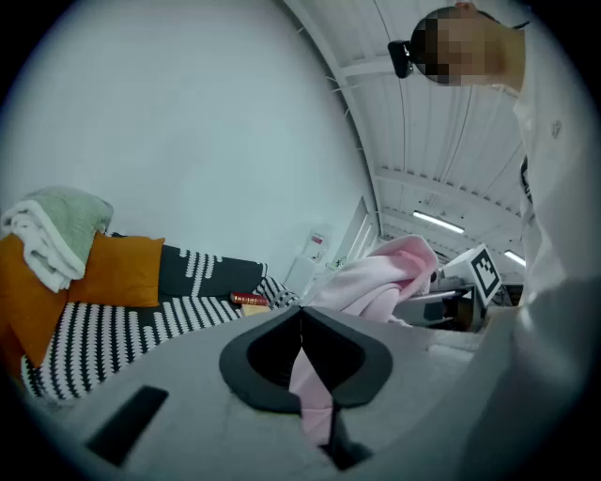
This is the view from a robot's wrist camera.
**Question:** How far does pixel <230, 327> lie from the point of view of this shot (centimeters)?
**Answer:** 7.1 centimeters

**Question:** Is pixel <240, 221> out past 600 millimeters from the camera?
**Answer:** yes

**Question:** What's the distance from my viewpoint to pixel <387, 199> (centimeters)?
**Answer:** 348.2 centimeters

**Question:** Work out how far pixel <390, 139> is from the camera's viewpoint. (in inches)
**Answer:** 65.7 inches

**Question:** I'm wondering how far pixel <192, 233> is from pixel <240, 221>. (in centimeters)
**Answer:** 36.8 centimeters

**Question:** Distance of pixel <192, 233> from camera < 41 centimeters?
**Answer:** no

